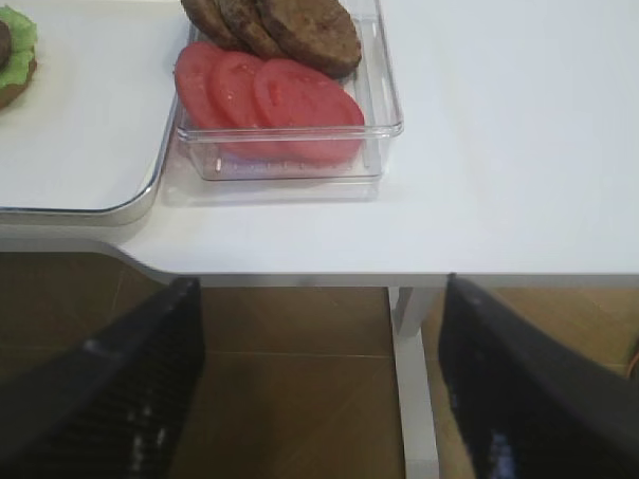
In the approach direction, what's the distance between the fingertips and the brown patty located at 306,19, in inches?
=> 11.5 in ahead.
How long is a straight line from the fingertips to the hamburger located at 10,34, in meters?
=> 0.369 m, roughly.
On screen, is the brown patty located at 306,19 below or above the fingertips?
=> The brown patty located at 306,19 appears above the fingertips in the photo.
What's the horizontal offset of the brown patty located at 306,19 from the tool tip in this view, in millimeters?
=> Looks like 11 mm to the left.
